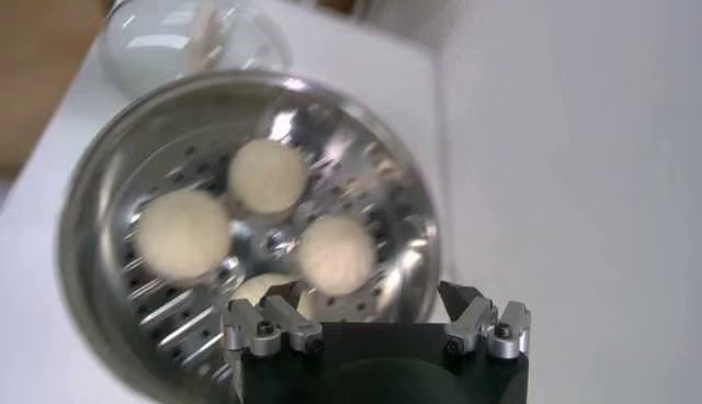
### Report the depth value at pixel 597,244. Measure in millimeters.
364 millimeters

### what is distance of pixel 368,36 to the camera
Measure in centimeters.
75.2 centimeters

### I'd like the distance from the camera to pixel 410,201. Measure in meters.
0.351 meters

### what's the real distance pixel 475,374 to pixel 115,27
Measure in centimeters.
69.2 centimeters

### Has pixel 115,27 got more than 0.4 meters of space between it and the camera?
yes

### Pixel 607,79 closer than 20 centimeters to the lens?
no

